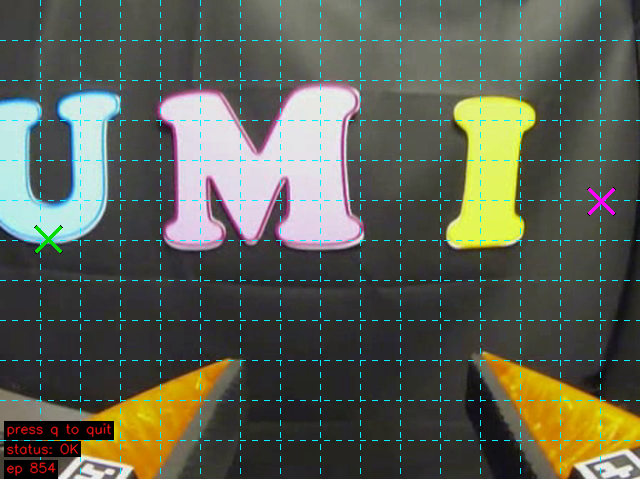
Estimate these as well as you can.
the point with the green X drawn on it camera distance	63.8 cm
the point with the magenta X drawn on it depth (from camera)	62.6 cm
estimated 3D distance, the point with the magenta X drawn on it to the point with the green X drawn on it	90.5 cm
